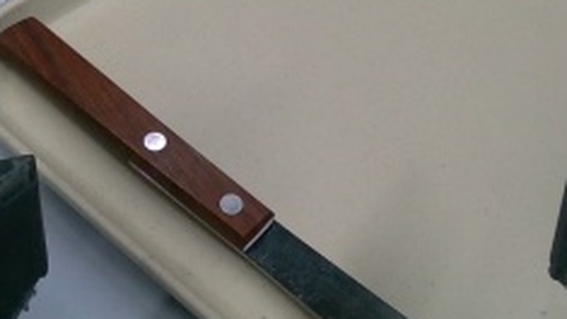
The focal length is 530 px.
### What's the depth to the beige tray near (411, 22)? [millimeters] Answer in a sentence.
Looking through the camera, the beige tray near (411, 22) is about 202 mm away.

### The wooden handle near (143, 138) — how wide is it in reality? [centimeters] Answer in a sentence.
In reality, the wooden handle near (143, 138) is 1.3 cm wide.

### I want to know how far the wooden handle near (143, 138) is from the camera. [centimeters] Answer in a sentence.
The z-distance from the camera to the wooden handle near (143, 138) is 14.2 cm.

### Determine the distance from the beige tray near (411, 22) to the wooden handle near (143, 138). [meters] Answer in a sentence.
The distance from the beige tray near (411, 22) to the wooden handle near (143, 138) is 0.118 m.

